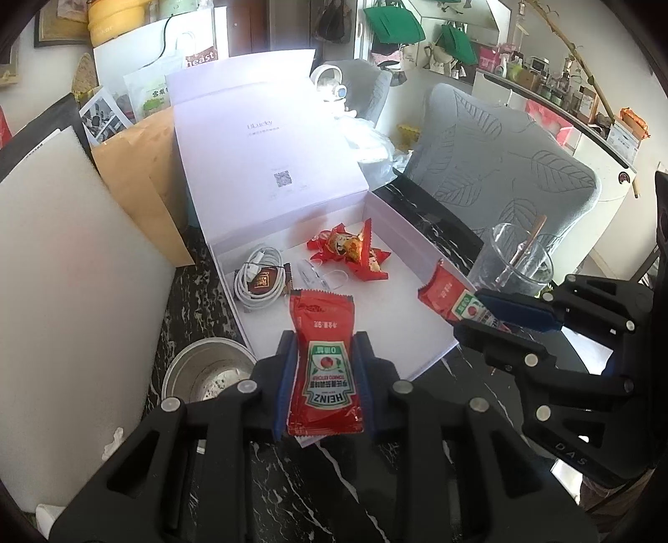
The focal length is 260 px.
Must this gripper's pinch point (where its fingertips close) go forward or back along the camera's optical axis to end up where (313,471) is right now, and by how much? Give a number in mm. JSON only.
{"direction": "forward", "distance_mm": 47}

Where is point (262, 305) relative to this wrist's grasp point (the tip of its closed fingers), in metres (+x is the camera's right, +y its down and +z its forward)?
(-0.068, 0.005, 0.141)

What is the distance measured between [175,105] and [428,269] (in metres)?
0.413

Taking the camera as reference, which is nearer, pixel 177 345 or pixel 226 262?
pixel 177 345

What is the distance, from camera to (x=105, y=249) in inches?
7.58

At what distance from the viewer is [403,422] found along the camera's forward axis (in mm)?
65

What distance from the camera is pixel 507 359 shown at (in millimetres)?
94

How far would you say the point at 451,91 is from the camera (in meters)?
0.439

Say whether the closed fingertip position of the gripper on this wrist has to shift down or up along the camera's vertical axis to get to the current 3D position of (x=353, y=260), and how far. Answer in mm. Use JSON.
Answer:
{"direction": "up", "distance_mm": 43}

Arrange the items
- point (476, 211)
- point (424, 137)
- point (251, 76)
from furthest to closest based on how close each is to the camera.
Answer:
point (424, 137)
point (476, 211)
point (251, 76)

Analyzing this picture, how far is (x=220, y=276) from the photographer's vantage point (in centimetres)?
24.3

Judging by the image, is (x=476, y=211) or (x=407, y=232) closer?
(x=407, y=232)

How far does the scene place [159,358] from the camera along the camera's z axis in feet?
0.772

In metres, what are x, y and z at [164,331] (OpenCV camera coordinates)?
(-0.192, 0.075, 0.258)

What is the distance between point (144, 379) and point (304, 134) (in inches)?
14.40

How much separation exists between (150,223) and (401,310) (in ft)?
1.045

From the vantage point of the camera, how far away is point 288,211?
301 millimetres

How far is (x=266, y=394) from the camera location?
7.6 cm

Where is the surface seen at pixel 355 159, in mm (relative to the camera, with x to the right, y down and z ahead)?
(44, -156, 342)

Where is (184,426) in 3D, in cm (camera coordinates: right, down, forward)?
(-4.3, 4.8, 5.9)

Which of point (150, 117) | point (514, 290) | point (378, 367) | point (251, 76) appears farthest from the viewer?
point (251, 76)

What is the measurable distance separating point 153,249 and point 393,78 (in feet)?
7.206

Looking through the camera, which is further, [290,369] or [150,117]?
[150,117]

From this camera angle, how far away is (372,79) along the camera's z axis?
1.655ft

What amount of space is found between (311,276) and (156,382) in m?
0.225

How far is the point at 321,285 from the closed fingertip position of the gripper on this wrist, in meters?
0.173

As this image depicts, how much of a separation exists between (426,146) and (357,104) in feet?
0.719
